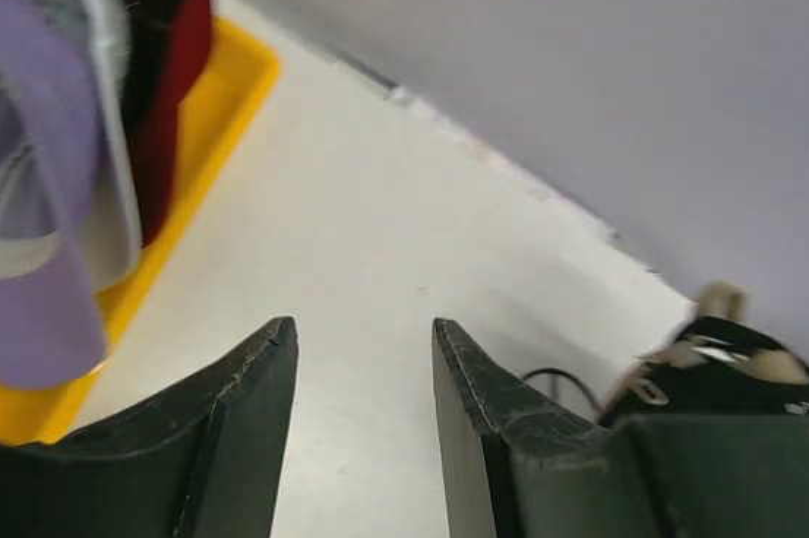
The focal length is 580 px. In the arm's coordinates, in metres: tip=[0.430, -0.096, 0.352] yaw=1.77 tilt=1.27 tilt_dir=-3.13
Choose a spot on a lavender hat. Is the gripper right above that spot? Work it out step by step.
Lavender hat: at (3, 209)
Going straight down, the gripper lands at: (153, 416)
Offset right in the picture: about -0.118 m
Offset up in the picture: about 0.130 m
Picture right, in the arm's axes = (cos(yaw), sin(yaw)) = (cos(1.77), sin(1.77)) = (-0.198, 0.980)
Picture up, in the arm's axes = (-sin(yaw), cos(yaw)) = (-0.980, -0.198)
Move = offset right * picture right + offset up * picture up = -0.118 * (-0.198, 0.980) + 0.130 * (-0.980, -0.198) = (-0.104, -0.141) m
Goal = tip + move = (0.430, -0.096) + (-0.104, -0.141) = (0.326, -0.237) m
Length of the move = sqrt((-0.104)^2 + (-0.141)^2) = 0.175 m
Lined up (within 0.02 m)? 0.175 >= 0.02, so no
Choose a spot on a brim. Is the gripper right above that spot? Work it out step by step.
Brim: at (12, 326)
Going straight down, the gripper lands at: (153, 416)
Offset right in the picture: about -0.097 m
Offset up in the picture: about 0.047 m
Picture right, in the arm's axes = (cos(yaw), sin(yaw)) = (cos(1.77), sin(1.77)) = (-0.198, 0.980)
Picture up, in the arm's axes = (-sin(yaw), cos(yaw)) = (-0.980, -0.198)
Move = offset right * picture right + offset up * picture up = -0.097 * (-0.198, 0.980) + 0.047 * (-0.980, -0.198) = (-0.027, -0.104) m
Goal = tip + move = (0.430, -0.096) + (-0.027, -0.104) = (0.403, -0.200) m
Length of the move = sqrt((-0.027)^2 + (-0.104)^2) = 0.107 m
Lined up (within 0.02 m)? 0.107 >= 0.02, so no
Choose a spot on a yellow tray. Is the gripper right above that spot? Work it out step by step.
Yellow tray: at (217, 111)
Going straight down, the gripper lands at: (153, 416)
Offset right in the picture: about 0.014 m
Offset up in the picture: about 0.245 m
Picture right, in the arm's axes = (cos(yaw), sin(yaw)) = (cos(1.77), sin(1.77)) = (-0.198, 0.980)
Picture up, in the arm's axes = (-sin(yaw), cos(yaw)) = (-0.980, -0.198)
Move = offset right * picture right + offset up * picture up = 0.014 * (-0.198, 0.980) + 0.245 * (-0.980, -0.198) = (-0.243, -0.035) m
Goal = tip + move = (0.430, -0.096) + (-0.243, -0.035) = (0.187, -0.131) m
Length of the move = sqrt((-0.243)^2 + (-0.035)^2) = 0.246 m
Lined up (within 0.02 m)? 0.246 >= 0.02, so no
